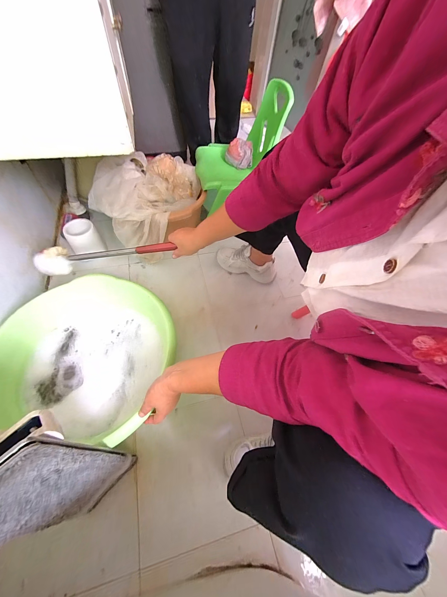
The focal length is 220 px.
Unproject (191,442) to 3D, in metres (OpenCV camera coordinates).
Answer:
(-0.090, 0.401, 0.617)

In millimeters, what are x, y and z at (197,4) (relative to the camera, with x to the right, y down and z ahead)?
(-92, -1027, 773)

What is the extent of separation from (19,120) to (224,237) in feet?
1.829

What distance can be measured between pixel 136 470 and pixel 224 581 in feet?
0.954

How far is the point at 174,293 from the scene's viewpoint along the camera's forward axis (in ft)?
2.865

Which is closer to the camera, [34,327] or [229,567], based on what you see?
[229,567]

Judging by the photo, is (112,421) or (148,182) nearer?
(112,421)

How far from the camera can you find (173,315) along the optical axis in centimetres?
82.9

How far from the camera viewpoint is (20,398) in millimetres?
570

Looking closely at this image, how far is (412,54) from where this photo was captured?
0.139 m

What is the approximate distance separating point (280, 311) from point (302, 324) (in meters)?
0.095

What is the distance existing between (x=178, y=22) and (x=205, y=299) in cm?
101.9

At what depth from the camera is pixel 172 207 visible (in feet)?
2.683

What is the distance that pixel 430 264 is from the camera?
6.25 inches

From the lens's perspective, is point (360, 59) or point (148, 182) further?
point (148, 182)

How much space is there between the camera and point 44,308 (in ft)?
2.160

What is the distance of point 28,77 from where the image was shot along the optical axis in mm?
481

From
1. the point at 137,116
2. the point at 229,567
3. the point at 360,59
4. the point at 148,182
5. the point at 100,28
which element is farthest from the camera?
the point at 137,116

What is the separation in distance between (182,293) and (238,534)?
708 mm

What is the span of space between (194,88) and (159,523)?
5.297 ft

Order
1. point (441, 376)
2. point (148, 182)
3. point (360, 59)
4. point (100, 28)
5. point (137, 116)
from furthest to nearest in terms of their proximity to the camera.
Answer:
point (137, 116), point (148, 182), point (100, 28), point (360, 59), point (441, 376)

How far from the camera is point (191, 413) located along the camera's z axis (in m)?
0.632

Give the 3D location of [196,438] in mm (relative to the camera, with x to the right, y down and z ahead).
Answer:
(-75, 394, 621)
